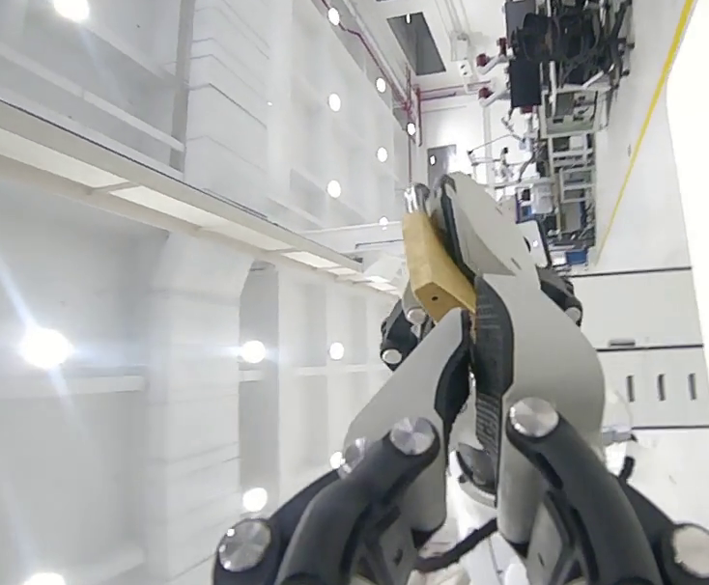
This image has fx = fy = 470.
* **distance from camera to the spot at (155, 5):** 4674 millimeters.
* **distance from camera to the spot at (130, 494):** 4064 millimeters.
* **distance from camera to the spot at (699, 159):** 465 millimeters.
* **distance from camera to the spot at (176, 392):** 4130 millimeters.
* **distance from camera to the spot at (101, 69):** 4179 millimeters.
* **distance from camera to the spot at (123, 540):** 3953 millimeters.
